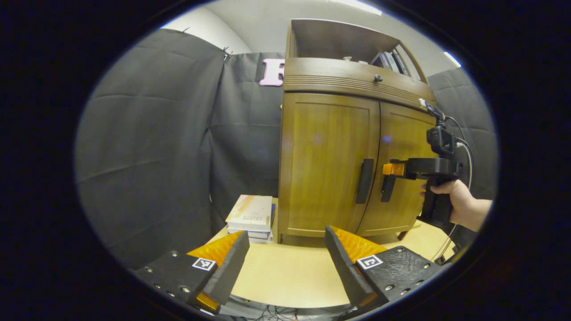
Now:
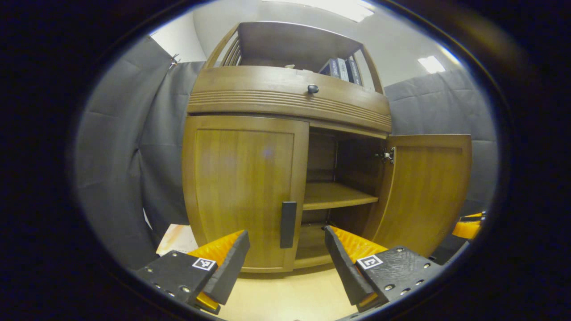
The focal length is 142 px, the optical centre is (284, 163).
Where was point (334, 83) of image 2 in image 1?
[389, 73]
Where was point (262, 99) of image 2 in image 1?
[343, 83]
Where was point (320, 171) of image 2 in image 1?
hidden
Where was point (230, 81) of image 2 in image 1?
[313, 69]
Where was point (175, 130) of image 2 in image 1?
[246, 112]
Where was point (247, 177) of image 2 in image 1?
[337, 141]
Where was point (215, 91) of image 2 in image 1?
[304, 76]
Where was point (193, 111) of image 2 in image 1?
[289, 89]
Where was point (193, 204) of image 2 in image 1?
[288, 167]
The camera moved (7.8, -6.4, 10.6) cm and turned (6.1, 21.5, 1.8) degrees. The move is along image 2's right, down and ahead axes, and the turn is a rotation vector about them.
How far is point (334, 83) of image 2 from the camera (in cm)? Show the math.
Match in image 1: (389, 73)
Lens distortion: too large to triangulate
Estimated depth ≈ 32.4 cm
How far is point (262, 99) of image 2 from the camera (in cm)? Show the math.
Match in image 1: (343, 83)
Lens distortion: too large to triangulate
Estimated depth ≈ 29.4 cm
